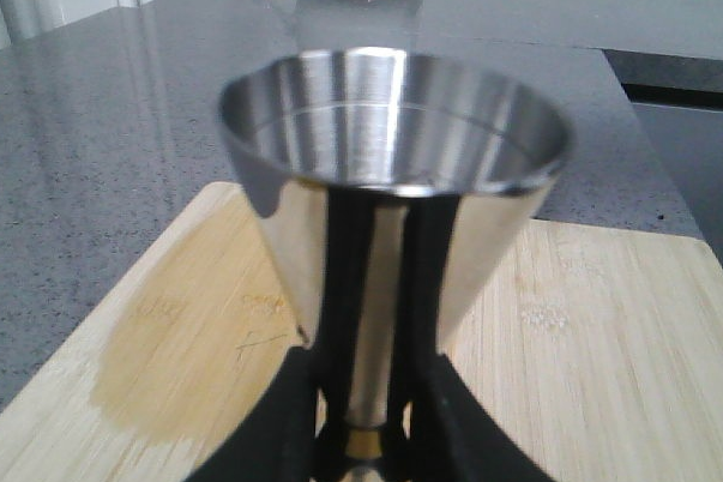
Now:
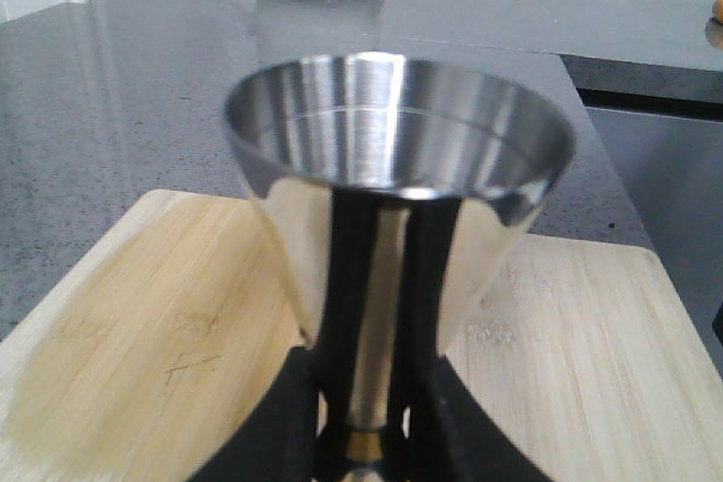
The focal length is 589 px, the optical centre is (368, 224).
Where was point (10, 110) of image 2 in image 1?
[72, 109]
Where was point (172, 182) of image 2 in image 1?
[228, 176]
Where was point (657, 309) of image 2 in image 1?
[710, 297]
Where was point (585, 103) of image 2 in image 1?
[631, 99]
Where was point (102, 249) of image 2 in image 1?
[170, 237]
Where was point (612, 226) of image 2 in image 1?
[661, 217]
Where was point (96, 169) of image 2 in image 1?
[156, 164]
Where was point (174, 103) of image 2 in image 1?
hidden
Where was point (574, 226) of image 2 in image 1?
[622, 217]
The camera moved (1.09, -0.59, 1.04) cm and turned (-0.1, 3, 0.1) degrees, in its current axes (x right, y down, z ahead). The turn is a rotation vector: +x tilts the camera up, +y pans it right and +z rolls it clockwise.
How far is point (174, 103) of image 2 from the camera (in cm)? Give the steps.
Match in image 1: hidden, so can't triangulate
Estimated depth: about 50.1 cm
